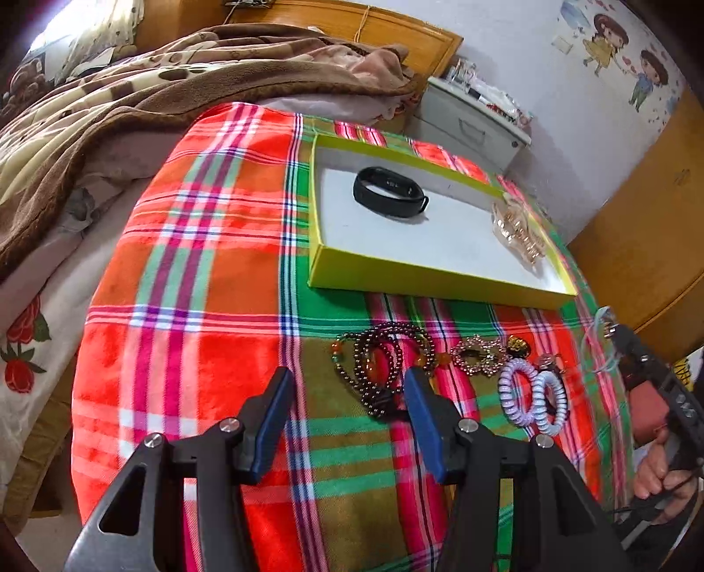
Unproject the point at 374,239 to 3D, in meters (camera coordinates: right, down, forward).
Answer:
(0.020, -0.047, 0.196)

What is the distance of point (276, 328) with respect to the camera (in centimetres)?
13.7

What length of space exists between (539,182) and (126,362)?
149.4cm

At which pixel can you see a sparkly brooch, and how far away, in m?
[478, 354], 0.169 m

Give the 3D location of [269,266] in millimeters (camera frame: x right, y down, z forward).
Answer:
(-47, -22, 158)

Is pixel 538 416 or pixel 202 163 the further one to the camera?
pixel 202 163

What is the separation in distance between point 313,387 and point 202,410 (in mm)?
55

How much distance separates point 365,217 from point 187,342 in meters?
0.157

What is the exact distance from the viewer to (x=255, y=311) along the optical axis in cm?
13.9

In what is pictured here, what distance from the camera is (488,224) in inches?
10.88

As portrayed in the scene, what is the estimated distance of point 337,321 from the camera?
15.3 cm

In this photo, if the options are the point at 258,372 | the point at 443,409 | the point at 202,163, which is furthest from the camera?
the point at 202,163

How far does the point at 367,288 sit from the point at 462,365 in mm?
80

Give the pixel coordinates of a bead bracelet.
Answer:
(383, 365)

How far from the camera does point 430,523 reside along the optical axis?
10.5 cm

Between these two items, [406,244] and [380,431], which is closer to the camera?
[380,431]

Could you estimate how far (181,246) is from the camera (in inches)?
5.67

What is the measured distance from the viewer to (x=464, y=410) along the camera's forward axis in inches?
5.78

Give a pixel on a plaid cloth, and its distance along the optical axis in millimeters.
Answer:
[189,282], 134 millimeters

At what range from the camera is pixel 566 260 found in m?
0.326

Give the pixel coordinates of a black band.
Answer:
(390, 198)
